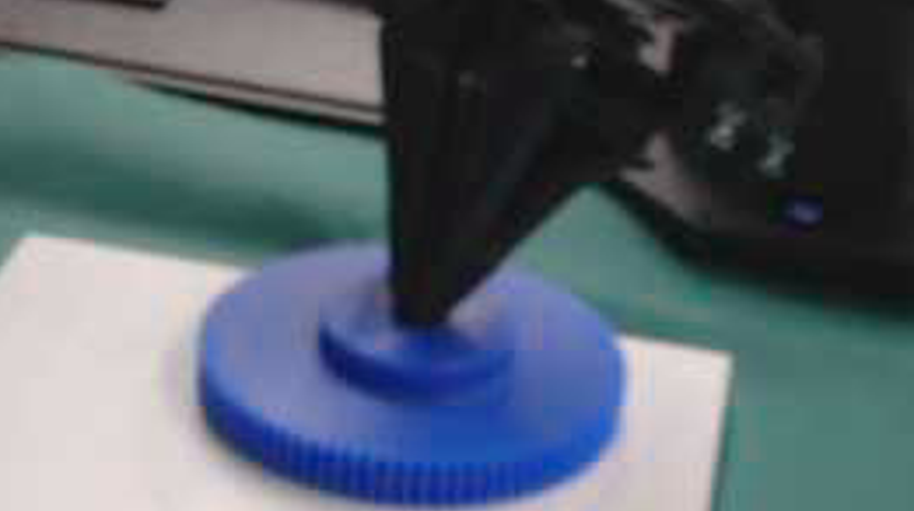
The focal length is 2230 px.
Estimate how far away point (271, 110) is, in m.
0.76
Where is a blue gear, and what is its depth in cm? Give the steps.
Location: (481, 407)
Edges: (200, 343), (617, 415)
Apparent span = √((617 - 200)² + (415 - 343)²) = 423 px
True span ≈ 11.6 cm
Distance from the camera = focal length × true span / apparent span = 2230 × 11.6 / 423 = 61.2 cm
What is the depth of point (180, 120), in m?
0.73
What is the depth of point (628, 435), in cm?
63.0
